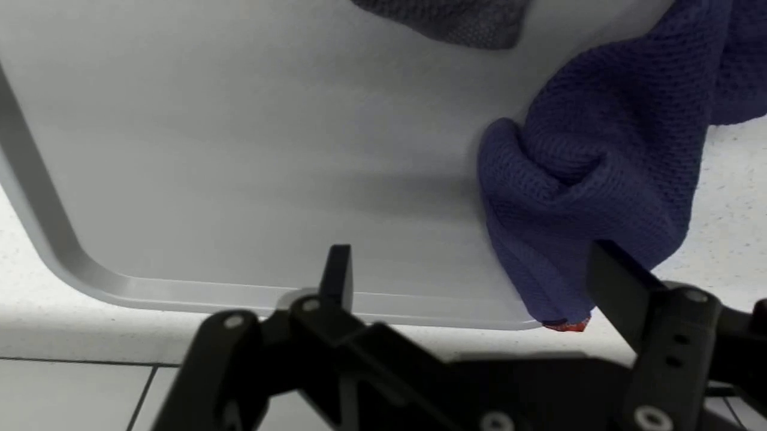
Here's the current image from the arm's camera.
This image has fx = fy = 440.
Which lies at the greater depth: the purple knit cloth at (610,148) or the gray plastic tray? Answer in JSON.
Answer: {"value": "gray plastic tray"}
